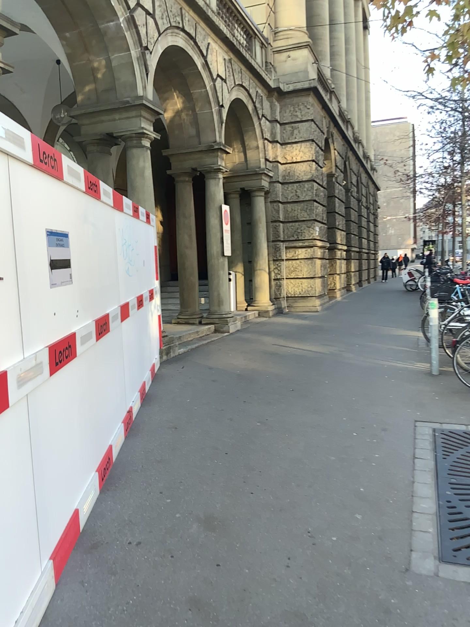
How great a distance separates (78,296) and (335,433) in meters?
2.48

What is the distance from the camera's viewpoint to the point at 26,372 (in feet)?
7.33

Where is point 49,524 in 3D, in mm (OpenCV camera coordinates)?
(-876, 1030, 2475)

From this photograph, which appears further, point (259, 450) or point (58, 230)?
point (259, 450)

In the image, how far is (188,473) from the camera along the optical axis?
3719mm

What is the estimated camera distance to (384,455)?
393cm

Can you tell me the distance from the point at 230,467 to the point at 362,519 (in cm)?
109

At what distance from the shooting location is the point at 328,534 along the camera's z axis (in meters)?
2.88

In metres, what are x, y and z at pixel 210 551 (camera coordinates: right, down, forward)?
(-0.12, 1.28, 2.73)

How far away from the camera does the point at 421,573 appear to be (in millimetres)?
2508

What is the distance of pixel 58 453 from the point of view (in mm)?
2652

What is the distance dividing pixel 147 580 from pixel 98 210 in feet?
8.07

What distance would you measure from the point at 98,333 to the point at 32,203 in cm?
146

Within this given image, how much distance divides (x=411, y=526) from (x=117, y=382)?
254 cm

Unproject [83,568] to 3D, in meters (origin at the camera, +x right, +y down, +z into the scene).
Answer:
(-0.75, 1.30, 2.61)

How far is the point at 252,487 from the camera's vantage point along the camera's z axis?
3.46 m

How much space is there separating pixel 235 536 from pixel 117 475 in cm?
117

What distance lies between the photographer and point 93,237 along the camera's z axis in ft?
11.8

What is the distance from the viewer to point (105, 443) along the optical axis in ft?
12.5
